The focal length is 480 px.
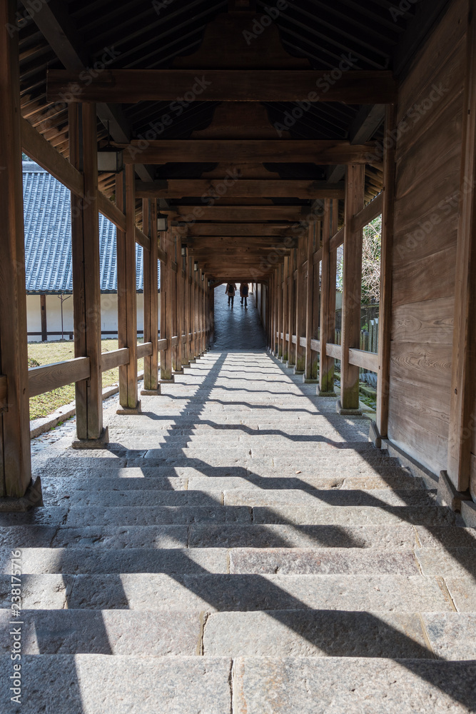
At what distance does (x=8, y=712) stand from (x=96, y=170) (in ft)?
12.4

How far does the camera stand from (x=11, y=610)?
155 centimetres

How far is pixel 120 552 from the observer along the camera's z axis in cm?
202

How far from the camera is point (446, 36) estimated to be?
2758mm

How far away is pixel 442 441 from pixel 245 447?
5.54 feet

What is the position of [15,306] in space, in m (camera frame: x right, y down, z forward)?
(-1.18, -0.27, 2.55)

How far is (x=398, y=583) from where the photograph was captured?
179 cm

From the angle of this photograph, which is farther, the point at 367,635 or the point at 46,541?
the point at 46,541

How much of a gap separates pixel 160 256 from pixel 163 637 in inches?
275

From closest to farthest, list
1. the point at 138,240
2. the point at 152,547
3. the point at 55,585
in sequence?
the point at 55,585 < the point at 152,547 < the point at 138,240

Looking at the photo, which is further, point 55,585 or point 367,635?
point 55,585

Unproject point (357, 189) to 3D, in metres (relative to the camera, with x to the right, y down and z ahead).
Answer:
(1.34, -1.87, 5.39)

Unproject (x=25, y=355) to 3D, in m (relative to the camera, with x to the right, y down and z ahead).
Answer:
(-1.18, -0.01, 2.67)

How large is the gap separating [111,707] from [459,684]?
0.88 metres

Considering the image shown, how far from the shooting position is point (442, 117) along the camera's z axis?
9.18ft

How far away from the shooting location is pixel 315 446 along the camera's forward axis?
408 cm

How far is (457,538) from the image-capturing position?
2.18 m

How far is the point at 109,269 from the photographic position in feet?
68.0

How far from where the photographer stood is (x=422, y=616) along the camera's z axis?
1527 millimetres

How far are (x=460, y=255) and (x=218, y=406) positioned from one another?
424 cm

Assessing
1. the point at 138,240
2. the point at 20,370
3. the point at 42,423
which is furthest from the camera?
the point at 138,240

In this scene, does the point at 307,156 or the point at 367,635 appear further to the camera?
the point at 307,156

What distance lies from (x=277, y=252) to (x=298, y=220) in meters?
4.04
